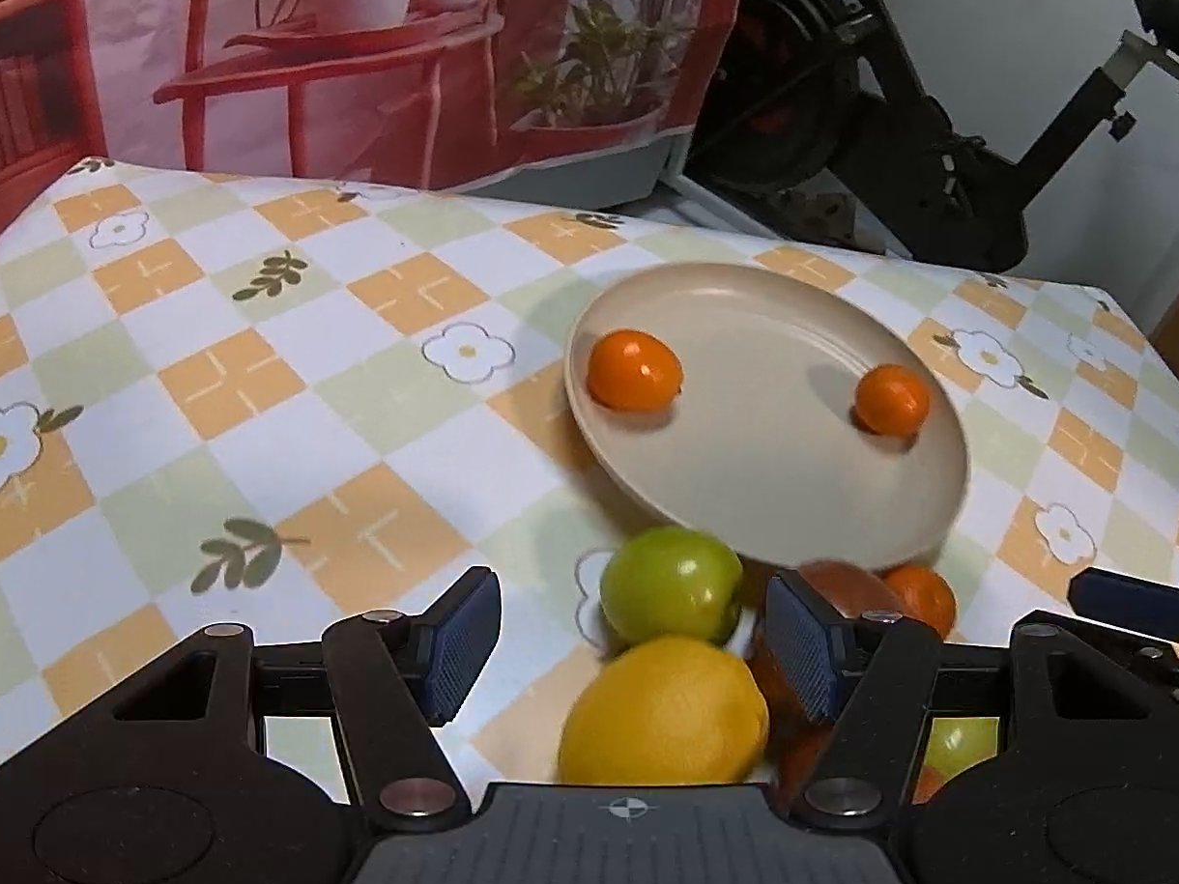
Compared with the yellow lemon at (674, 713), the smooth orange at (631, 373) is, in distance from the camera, farther.
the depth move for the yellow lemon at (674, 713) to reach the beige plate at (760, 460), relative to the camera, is farther
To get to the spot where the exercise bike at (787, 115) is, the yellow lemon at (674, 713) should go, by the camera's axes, 11.2 inches to the right, 25.3 inches up and 42.5 inches forward.
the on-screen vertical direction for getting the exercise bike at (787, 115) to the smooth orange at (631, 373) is down
